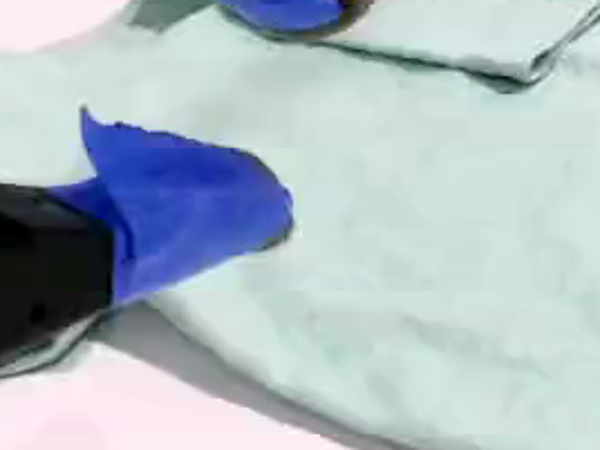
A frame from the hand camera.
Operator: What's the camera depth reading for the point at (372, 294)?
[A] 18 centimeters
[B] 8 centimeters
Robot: [A] 18 centimeters
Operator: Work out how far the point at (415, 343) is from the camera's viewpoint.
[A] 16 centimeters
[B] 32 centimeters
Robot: [A] 16 centimeters
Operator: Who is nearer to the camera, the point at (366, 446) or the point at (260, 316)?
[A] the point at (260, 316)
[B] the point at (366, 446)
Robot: [B] the point at (366, 446)
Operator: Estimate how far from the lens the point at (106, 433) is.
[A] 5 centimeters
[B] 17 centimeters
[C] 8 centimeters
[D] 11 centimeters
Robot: [B] 17 centimeters
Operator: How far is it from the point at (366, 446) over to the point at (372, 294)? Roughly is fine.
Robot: 3 centimeters
